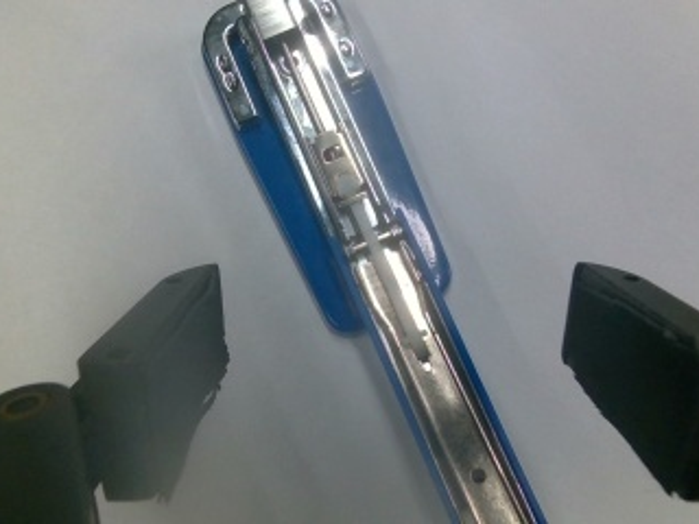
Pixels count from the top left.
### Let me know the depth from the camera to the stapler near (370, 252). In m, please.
0.147

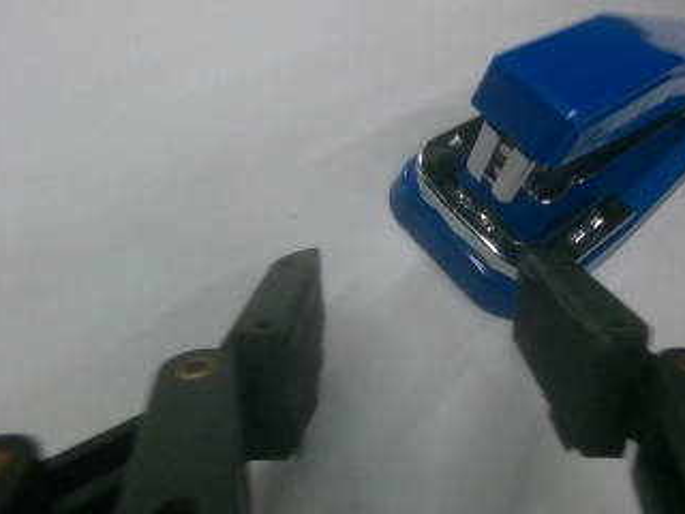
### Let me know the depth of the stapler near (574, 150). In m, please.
0.094

